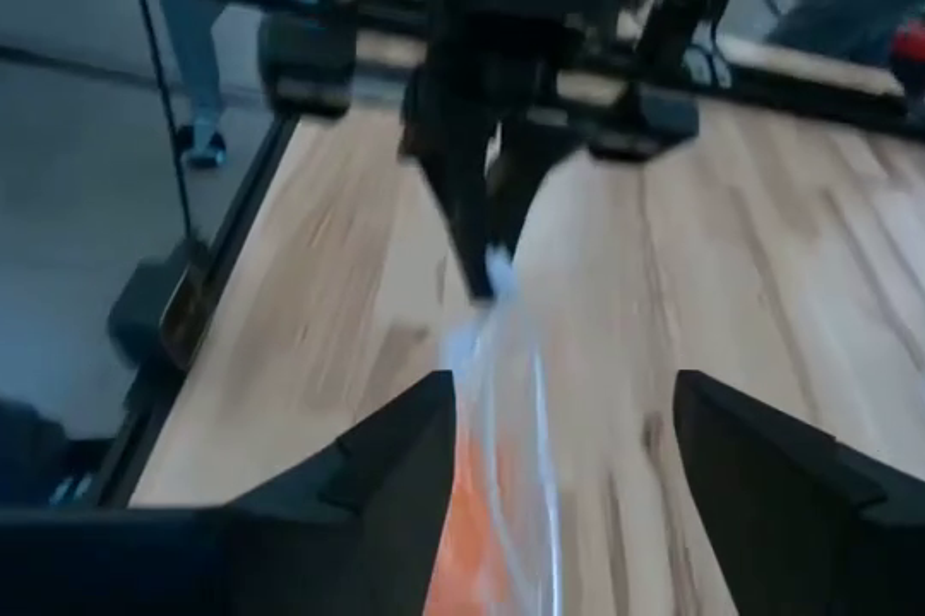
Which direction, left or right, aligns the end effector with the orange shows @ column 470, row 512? Pretty sure it's left.
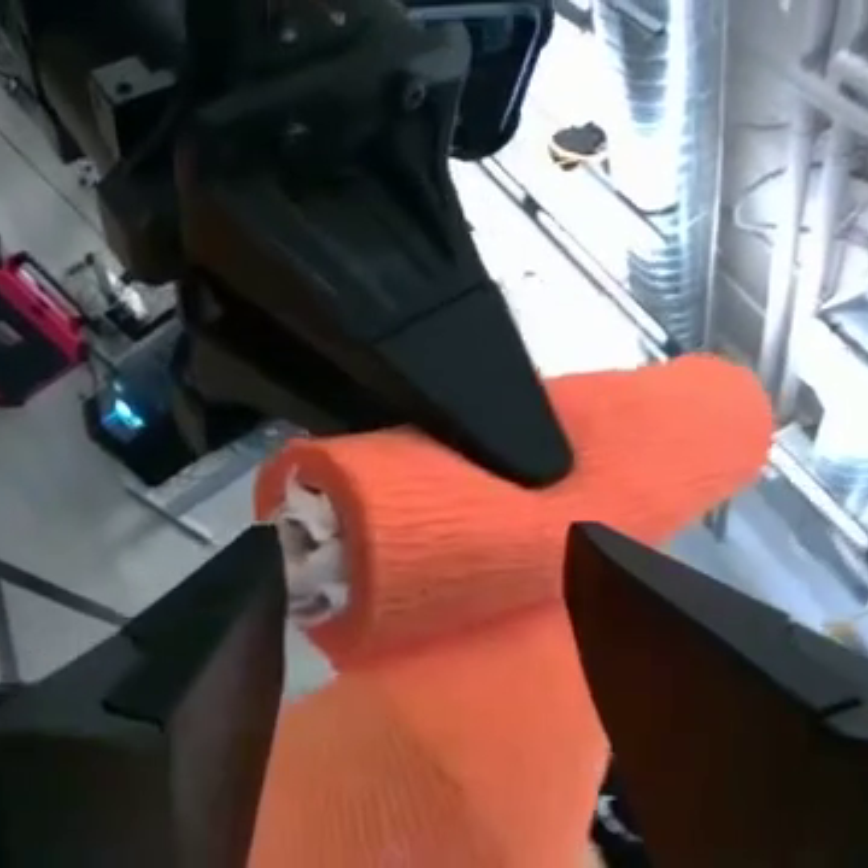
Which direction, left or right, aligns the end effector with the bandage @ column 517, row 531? Pretty sure it's right.
